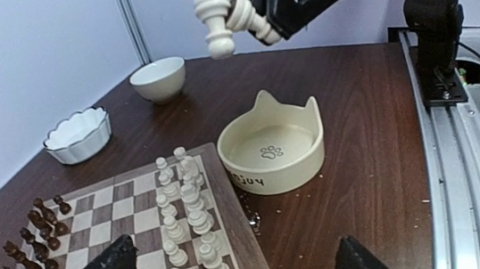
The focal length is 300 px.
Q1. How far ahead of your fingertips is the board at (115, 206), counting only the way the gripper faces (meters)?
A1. Along the tool axis, the board at (115, 206) sits beyond the tool tip by 0.178 m.

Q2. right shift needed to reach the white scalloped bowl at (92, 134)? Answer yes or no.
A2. no

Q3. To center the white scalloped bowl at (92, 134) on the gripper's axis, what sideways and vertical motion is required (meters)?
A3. The alignment correction needed for the white scalloped bowl at (92, 134) in the gripper's own frame is 0.245 m to the left and 0.161 m down.

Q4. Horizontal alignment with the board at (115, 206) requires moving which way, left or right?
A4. For alignment with the board at (115, 206), the direction of travel is left.

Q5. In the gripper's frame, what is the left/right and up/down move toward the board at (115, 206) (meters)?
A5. In the gripper's frame, pointing the fingers straight at the board at (115, 206) calls for a shift of 0.144 m to the left and 0.163 m down.

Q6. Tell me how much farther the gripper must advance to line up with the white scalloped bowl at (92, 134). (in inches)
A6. The white scalloped bowl at (92, 134) lies ahead of the gripper tips, along the gripper axis, by 13.3 in.

